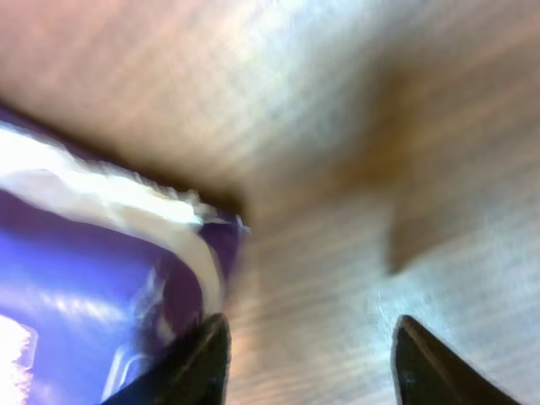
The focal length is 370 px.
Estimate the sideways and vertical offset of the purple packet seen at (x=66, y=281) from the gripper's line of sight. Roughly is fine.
left: 67 millimetres / up: 9 millimetres
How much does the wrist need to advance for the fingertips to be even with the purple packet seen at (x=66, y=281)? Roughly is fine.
around 9 millimetres
